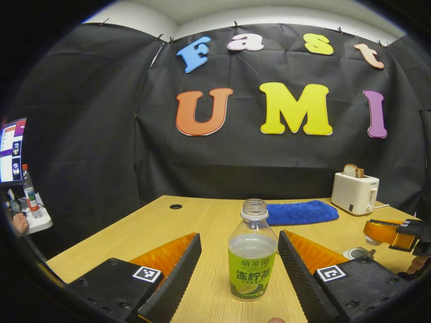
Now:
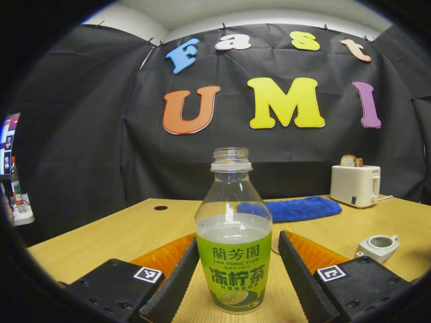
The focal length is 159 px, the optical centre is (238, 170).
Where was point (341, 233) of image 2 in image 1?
[333, 239]
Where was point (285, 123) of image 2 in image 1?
[294, 130]
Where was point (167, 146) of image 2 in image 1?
[181, 146]
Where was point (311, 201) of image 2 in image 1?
[312, 206]
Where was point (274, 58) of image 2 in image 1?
[287, 61]
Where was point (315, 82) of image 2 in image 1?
[326, 90]
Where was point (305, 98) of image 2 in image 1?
[315, 105]
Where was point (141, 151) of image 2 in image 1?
[155, 150]
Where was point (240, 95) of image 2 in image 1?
[252, 99]
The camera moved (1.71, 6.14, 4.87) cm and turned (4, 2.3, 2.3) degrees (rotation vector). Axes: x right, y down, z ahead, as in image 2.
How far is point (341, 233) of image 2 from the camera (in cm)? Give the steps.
Same point in image 1: (333, 239)
Lens distortion: too large to triangulate
Depth by eye ≈ 27.4 cm
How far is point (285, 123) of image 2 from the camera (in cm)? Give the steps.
Same point in image 1: (294, 130)
Lens distortion: too large to triangulate
Depth by eye ≈ 64.0 cm
